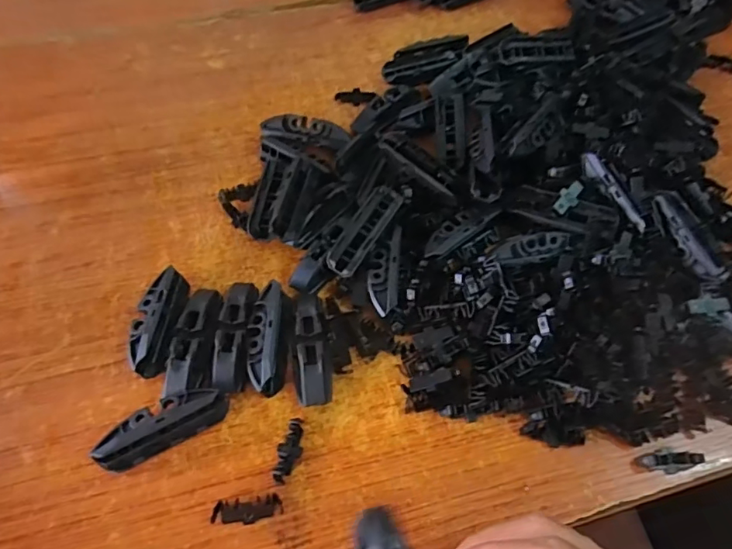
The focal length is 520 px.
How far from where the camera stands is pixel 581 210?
14.27 inches

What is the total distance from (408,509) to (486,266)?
0.151m

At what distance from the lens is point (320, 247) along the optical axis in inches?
13.84

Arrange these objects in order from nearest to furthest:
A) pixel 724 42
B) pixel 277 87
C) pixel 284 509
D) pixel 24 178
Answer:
1. pixel 284 509
2. pixel 24 178
3. pixel 277 87
4. pixel 724 42

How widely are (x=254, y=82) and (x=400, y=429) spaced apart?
1.088ft

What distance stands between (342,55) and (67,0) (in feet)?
0.963

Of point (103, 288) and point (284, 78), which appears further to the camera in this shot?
point (284, 78)

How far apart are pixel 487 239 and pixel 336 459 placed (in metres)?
0.179

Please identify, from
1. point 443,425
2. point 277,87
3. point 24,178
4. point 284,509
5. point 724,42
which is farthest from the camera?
point 724,42

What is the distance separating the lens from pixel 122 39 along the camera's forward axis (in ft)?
1.621

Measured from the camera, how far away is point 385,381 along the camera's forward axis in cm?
31.8

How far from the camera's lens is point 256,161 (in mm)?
416

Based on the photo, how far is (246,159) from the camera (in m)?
0.416

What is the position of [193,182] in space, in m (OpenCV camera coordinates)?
(-0.132, -0.070, 0.401)

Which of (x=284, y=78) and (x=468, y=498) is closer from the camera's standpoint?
(x=468, y=498)

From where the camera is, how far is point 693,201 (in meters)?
0.366

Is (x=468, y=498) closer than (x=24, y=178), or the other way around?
(x=468, y=498)

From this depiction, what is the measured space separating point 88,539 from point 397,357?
0.624 feet

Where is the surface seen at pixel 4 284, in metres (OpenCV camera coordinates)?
(-0.238, 0.006, 0.345)

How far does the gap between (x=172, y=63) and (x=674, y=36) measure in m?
0.477

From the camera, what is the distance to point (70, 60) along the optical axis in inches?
18.79

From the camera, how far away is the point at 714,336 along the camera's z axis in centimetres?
32.3

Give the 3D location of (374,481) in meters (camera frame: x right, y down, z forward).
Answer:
(0.004, 0.114, 0.288)
